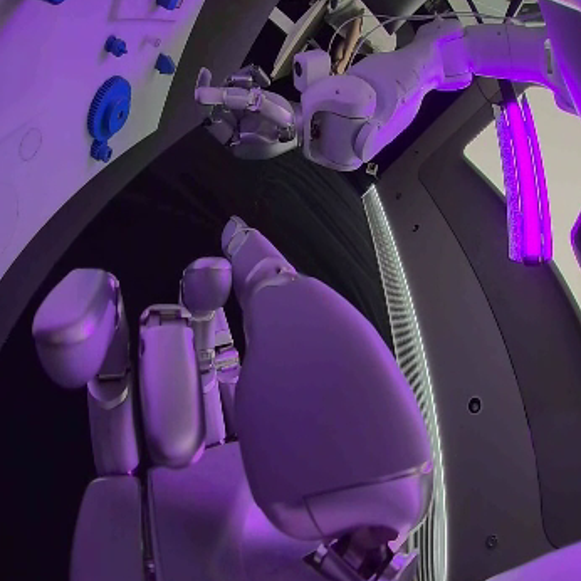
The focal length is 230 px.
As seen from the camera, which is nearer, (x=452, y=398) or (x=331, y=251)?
(x=452, y=398)

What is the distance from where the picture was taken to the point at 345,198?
2.350 metres

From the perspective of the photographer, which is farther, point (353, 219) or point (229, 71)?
point (353, 219)

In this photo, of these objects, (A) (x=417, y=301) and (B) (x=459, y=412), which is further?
(A) (x=417, y=301)

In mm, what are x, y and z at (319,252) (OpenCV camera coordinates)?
(192, -197, 1466)

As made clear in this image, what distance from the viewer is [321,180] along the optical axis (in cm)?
209.8

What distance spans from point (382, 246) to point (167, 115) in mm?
2255

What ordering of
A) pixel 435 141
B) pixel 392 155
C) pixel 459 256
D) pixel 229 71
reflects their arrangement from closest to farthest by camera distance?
pixel 229 71, pixel 459 256, pixel 435 141, pixel 392 155

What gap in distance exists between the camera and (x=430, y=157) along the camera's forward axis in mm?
2159

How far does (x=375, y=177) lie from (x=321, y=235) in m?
1.761

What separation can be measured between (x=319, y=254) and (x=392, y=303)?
0.848 m

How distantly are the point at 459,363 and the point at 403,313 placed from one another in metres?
0.576

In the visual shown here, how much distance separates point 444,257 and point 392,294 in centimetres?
51.3

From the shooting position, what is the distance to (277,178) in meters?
1.522

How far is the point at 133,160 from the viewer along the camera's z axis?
304 mm

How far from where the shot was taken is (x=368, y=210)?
2.683 m

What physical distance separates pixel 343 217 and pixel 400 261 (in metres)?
0.620

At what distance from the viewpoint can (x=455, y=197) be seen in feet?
5.635

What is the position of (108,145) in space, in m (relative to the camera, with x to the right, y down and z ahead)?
(-0.220, -0.151, 0.200)

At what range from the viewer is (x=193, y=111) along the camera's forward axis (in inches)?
17.73

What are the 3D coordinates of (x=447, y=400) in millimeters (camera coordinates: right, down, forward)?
(1002, 529, 1178)

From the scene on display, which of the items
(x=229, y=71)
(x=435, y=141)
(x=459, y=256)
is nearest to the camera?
(x=229, y=71)

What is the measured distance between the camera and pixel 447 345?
133.4 cm
